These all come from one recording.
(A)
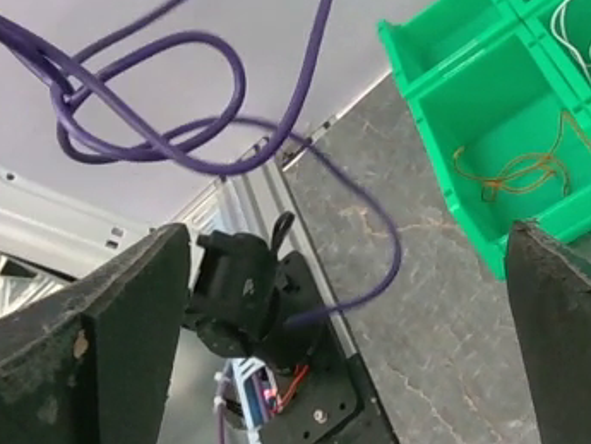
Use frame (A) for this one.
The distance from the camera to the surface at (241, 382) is 66.5 centimeters.
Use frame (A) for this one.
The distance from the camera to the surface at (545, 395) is 12.3 centimeters.
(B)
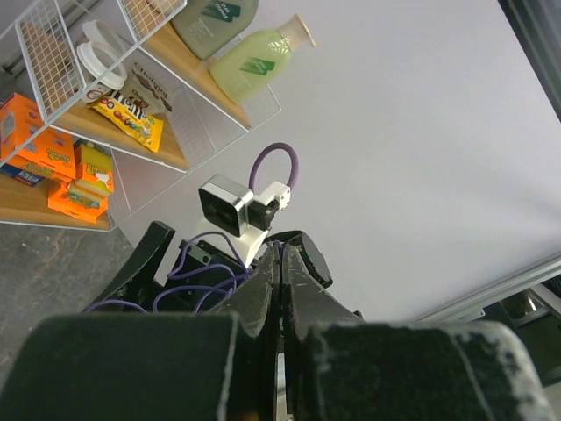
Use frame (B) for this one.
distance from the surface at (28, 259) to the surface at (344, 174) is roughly 61.8 centimeters
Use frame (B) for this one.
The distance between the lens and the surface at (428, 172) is 72.8 centimeters.
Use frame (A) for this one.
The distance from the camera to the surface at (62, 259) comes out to 50.3 centimeters.
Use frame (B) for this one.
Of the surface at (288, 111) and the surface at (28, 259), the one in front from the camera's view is the surface at (28, 259).
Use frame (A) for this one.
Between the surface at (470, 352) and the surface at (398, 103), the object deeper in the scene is the surface at (398, 103).
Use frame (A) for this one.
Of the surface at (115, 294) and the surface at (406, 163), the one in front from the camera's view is the surface at (115, 294).
